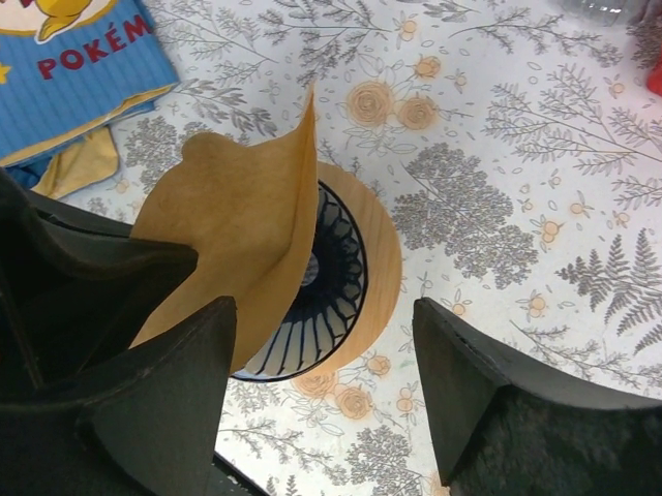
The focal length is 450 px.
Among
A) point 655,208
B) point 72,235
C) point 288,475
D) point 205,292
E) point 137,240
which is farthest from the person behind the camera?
point 288,475

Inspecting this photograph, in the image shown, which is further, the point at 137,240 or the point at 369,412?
the point at 369,412

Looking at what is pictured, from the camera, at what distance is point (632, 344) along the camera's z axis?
0.339 m

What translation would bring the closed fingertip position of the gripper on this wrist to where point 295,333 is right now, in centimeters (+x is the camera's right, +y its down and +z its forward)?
(-1.3, 1.7, 4.5)

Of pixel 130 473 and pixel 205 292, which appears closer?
pixel 130 473

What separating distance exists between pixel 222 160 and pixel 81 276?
0.084 m

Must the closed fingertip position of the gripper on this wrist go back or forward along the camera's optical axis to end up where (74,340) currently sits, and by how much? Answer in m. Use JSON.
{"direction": "back", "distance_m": 0.029}

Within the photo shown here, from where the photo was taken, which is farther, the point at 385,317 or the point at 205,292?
the point at 385,317

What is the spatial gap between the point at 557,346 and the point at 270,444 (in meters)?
0.254

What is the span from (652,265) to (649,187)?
5.9 cm

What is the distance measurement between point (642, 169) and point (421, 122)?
0.171 metres

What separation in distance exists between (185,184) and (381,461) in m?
0.307

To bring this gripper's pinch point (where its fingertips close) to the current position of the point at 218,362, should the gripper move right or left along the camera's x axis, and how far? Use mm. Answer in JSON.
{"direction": "left", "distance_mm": 29}

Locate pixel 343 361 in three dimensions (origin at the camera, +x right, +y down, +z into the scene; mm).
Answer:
(7, 61, 239)

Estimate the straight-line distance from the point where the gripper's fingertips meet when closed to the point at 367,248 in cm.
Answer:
9.0

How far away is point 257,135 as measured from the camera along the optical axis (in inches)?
15.75

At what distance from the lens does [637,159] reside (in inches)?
13.41

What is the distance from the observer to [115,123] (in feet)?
1.405

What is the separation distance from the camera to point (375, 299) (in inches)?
9.20

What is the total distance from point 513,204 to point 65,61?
413mm

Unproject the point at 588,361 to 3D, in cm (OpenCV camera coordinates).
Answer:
(19.9, 8.8, 34.5)

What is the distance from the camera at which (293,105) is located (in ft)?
1.293

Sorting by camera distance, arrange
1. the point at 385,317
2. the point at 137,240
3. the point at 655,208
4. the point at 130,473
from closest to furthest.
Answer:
1. the point at 130,473
2. the point at 137,240
3. the point at 385,317
4. the point at 655,208

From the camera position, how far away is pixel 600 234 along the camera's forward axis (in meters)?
0.345

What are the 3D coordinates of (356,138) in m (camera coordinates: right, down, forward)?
(0.021, -0.093, 0.383)

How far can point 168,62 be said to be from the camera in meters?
0.411

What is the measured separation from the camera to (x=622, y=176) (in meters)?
0.343
